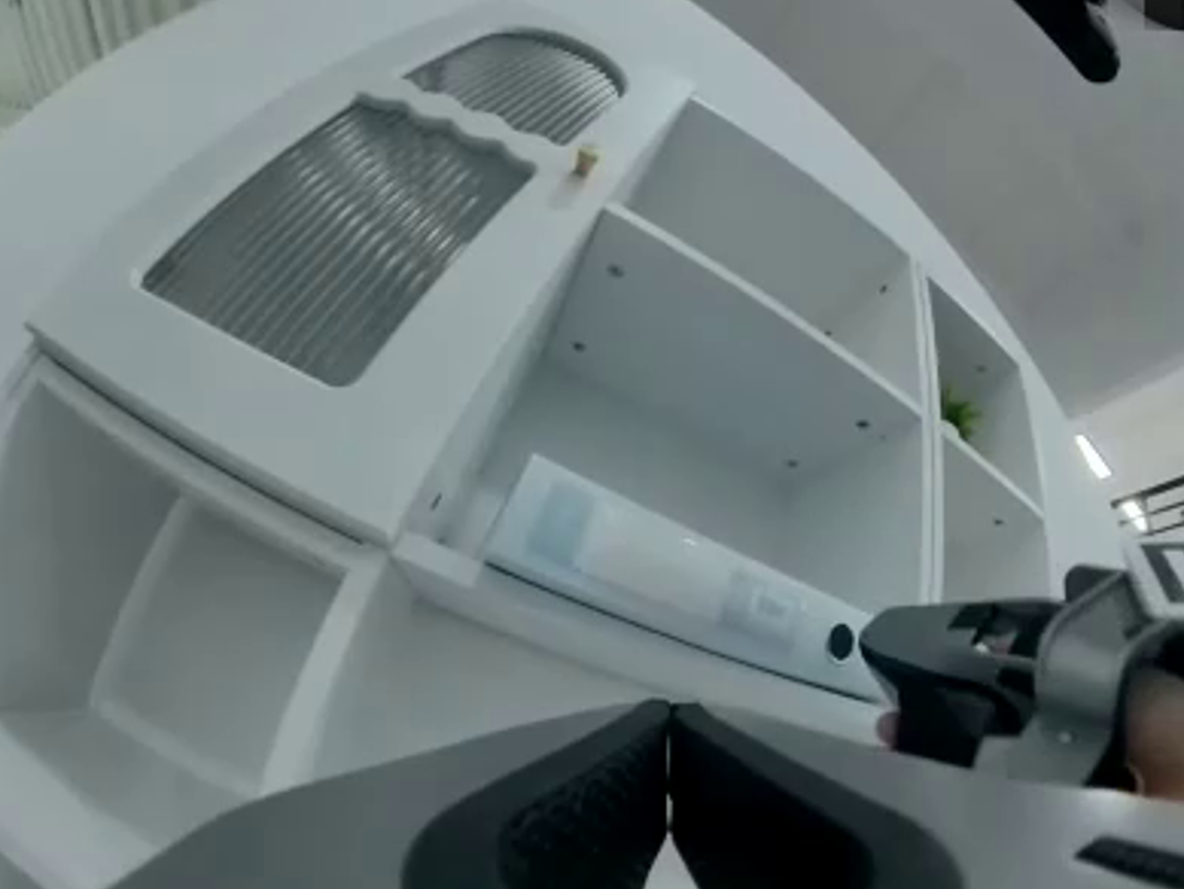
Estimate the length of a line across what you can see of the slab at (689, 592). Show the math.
Real size: about 6.1 cm
Edge pixels: (670, 638), (711, 540)
Size in the image = sqrt((711 - 670)^2 + (638 - 540)^2) = 106 px
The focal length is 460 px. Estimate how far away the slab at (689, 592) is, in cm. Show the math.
Distance = focal length * real size / size in the image = 460 * 6.1 / 106 = 26.5 cm
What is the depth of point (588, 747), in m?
0.083
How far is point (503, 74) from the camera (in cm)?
35.5
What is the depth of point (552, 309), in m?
0.384
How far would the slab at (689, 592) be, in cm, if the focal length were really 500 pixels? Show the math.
Distance = focal length * real size / size in the image = 500 * 6.1 / 106 = 28.8 cm
